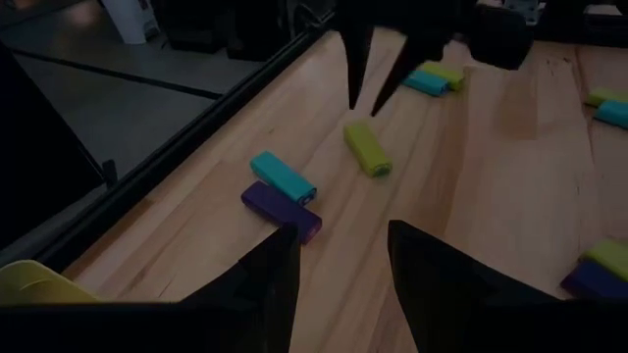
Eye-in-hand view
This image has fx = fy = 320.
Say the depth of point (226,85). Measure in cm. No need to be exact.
About 220 cm.

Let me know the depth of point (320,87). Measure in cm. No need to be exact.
About 44 cm.

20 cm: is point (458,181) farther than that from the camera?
Yep.

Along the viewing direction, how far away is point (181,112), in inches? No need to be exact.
About 79 in.

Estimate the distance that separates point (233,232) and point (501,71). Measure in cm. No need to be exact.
About 41 cm.

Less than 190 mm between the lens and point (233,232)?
Nope.

